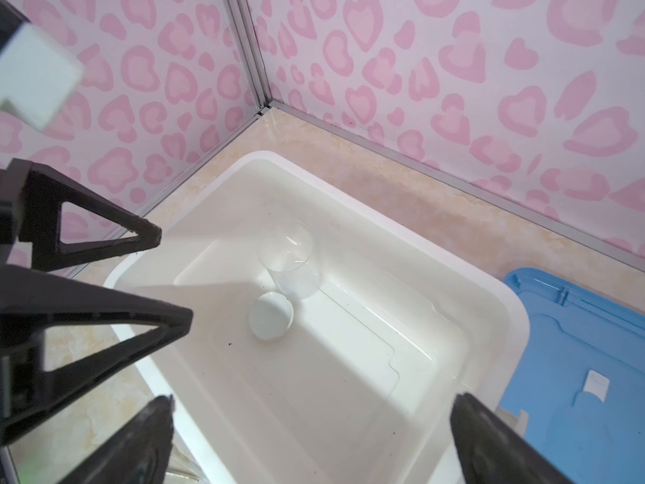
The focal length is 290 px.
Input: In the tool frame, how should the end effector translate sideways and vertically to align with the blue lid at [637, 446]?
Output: right 331 millimetres, down 211 millimetres
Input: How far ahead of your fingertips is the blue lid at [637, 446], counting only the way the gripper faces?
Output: ~109 millimetres
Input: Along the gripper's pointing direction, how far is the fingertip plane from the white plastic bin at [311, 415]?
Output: ~165 millimetres
